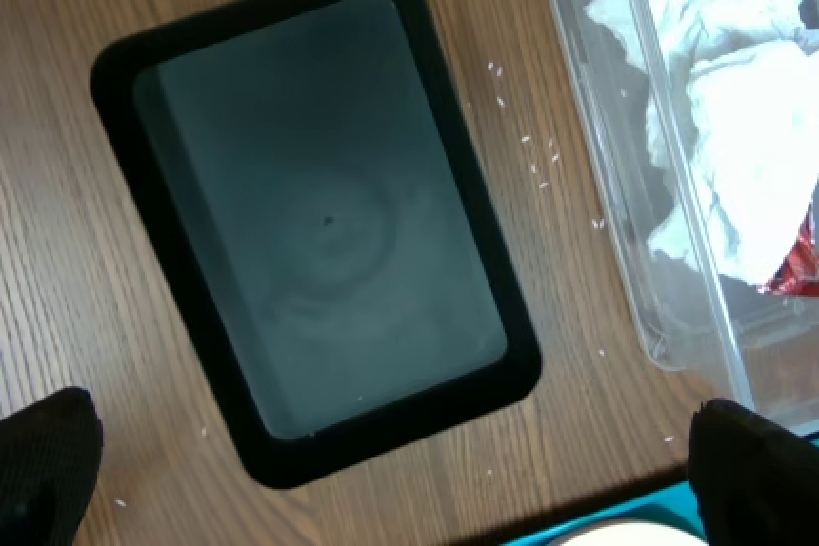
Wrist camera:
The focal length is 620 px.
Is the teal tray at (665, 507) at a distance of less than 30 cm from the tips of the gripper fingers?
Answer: no
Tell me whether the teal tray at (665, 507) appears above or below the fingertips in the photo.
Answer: below
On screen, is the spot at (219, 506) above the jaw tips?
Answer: no
